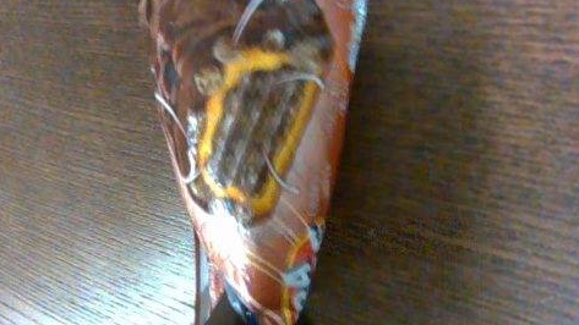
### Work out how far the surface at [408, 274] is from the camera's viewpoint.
Relative to the camera, the surface at [408, 274] sits at a depth of 9.0 cm.

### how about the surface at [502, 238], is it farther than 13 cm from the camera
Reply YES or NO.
NO

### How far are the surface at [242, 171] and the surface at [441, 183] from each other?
Measured in 3D, the distance from the surface at [242, 171] to the surface at [441, 183] is 4.2 cm.

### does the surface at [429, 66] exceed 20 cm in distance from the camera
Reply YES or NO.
NO

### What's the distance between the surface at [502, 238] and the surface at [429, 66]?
The distance separating the surface at [502, 238] and the surface at [429, 66] is roughly 3.7 cm.

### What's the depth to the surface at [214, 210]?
The surface at [214, 210] lies at roughly 7.4 cm from the camera.

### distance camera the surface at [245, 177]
In camera coordinates, the surface at [245, 177] has a depth of 7.1 cm.

